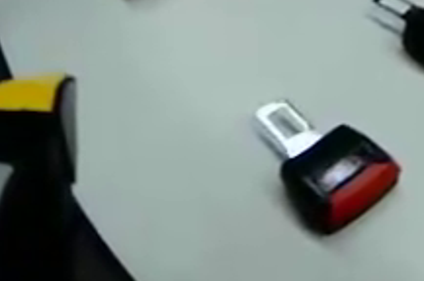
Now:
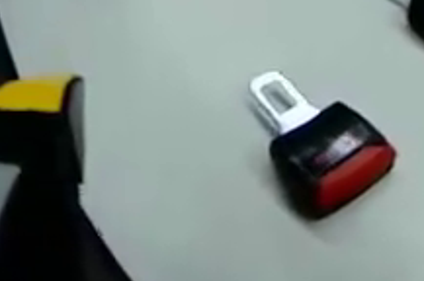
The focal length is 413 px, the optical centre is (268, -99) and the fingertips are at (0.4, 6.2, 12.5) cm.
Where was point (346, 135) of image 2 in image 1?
[353, 154]
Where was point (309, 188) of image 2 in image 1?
[320, 205]
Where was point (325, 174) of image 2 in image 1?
[335, 191]
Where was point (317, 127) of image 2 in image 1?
[324, 149]
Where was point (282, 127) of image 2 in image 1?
[290, 152]
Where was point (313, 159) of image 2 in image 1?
[322, 177]
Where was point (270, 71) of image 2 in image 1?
[276, 100]
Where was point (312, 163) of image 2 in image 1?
[322, 181]
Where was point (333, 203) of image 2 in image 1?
[343, 219]
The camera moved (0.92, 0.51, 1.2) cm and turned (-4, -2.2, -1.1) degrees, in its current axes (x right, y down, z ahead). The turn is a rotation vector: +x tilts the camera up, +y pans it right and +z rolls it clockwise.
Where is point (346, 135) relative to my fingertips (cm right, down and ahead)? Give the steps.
Match in image 1: (353, 154)
Lens distortion: significant, but it mostly cancels in the depth
Corrected for the turn = (353, 154) rotated by (4, 2.2, 1.1) degrees = (362, 119)
Disparity in x = 362 - 346 = 16 px
Pixels from centre = 362 - 268 = 94 px
Depth = (focal length * move right - pixels from centre * move ahead) / disparity = (413 * 0.92 - 94 * 1.2) / 16 = (379.96 - 112.8) / 16 = 267.16 / 16 = 16.7 cm
Right of the camera ~ 3.6 cm
Down from the camera ~ 10.9 cm
Offset = (right, down, depth) - fingertips = (3.6, 10.9, 16.7) - (0.4, 6.2, 12.5) = (3.2, 4.7, 4.2) cm
Would the fingertips close on that exact spot? no
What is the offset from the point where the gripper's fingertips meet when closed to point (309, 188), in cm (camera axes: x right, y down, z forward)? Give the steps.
Match in image 1: (320, 205)
Lens distortion: too large to triangulate
Estimated depth ~ 15.2 cm
Right of the camera ~ 1.8 cm
Down from the camera ~ 12.9 cm
Offset = (right, down, depth) - fingertips = (1.8, 12.9, 15.2) - (0.4, 6.2, 12.5) = (1.4, 6.7, 2.7) cm
Would the fingertips close on that exact spot? no
